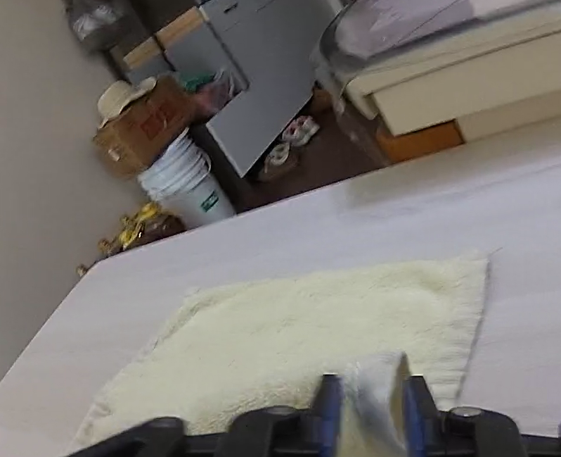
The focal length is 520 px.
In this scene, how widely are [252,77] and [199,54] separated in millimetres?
300

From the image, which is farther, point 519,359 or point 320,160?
point 320,160

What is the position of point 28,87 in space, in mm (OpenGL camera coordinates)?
(-1105, 612, -2022)

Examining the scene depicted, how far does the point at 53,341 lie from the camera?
590 millimetres

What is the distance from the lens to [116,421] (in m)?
0.350

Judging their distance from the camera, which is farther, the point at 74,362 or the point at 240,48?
the point at 240,48

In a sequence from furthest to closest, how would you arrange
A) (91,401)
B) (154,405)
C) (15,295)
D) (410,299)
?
(15,295), (91,401), (154,405), (410,299)

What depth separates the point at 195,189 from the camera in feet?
7.441

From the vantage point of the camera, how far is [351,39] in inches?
18.78

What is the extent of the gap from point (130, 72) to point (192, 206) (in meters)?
0.864

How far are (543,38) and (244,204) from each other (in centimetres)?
219.7

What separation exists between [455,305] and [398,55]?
0.195m

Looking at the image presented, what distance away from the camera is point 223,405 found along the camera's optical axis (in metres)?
0.293

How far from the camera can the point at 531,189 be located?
0.968 feet

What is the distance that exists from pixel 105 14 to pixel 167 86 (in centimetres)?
50.4

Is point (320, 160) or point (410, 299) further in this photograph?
point (320, 160)

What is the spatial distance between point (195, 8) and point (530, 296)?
2522mm

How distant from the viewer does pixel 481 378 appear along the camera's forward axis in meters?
0.208

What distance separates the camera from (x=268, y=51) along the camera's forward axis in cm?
274.8

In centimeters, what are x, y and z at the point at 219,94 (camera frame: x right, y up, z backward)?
(-30.1, 63.8, -243.5)

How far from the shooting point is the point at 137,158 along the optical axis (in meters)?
2.114

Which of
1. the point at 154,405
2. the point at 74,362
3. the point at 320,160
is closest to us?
the point at 154,405

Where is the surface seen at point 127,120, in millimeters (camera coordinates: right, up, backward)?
(-641, 449, -2079)
